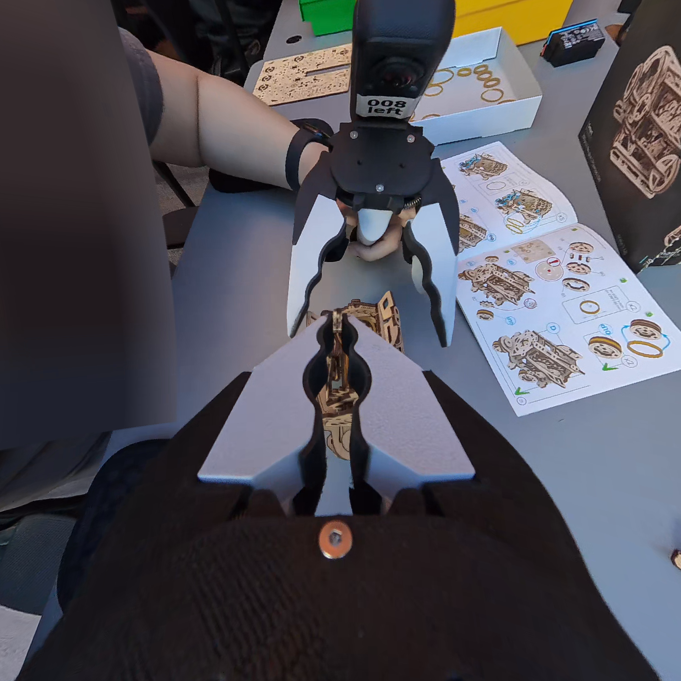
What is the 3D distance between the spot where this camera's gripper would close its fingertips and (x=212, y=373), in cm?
18.7

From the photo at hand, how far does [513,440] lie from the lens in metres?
0.210

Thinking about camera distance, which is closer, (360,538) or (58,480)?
(360,538)

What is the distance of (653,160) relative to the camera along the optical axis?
22.0 centimetres

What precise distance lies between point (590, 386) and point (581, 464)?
5.9 cm

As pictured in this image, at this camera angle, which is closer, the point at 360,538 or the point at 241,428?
the point at 360,538

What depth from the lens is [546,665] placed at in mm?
38

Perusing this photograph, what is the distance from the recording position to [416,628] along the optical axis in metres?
0.041

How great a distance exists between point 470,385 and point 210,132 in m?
0.393

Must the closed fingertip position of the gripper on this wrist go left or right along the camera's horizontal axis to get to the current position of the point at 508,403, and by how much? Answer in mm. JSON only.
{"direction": "right", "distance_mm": 132}

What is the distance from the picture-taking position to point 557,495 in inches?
7.54

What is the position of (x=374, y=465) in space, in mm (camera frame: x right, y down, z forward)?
(8, 31, 70)

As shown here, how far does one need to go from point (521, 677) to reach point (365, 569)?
0.022m

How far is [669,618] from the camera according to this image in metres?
0.158

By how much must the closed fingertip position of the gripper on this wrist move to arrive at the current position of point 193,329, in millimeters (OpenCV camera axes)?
(-160, 1, 160)

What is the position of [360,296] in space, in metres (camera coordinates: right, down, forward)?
(0.020, -0.045, 0.291)

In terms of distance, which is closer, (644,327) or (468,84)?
(644,327)

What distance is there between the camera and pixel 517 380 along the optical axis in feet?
0.746

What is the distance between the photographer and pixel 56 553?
0.352 metres

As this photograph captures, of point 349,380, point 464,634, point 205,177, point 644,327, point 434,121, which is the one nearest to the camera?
point 464,634

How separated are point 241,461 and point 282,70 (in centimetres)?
72.5

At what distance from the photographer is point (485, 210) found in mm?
299

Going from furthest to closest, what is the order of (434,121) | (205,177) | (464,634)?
(205,177) > (434,121) > (464,634)

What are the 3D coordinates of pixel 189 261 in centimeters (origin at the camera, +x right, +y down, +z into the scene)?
(-19.1, -10.0, 36.2)

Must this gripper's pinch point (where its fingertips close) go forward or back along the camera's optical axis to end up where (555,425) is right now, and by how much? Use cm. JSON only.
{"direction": "forward", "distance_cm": 5.6}

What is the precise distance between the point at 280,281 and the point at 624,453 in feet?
1.058

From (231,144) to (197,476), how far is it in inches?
14.92
